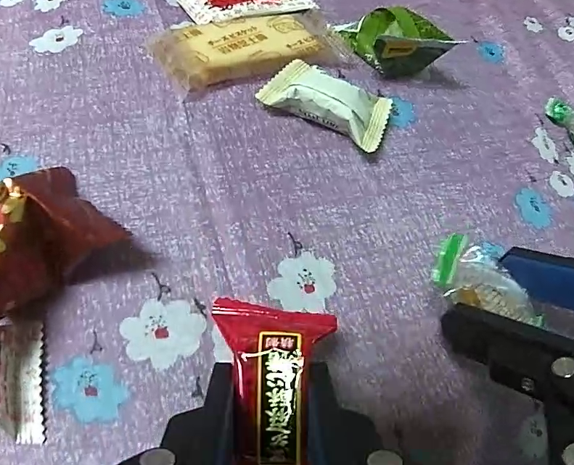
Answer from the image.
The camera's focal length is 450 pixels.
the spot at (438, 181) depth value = 0.190 m.
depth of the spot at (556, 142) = 0.233 m.
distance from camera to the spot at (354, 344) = 0.145 m.
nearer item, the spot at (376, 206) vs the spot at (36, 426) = The spot at (36, 426).
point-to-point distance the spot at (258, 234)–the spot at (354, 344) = 0.051 m.
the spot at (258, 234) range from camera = 0.157 m.
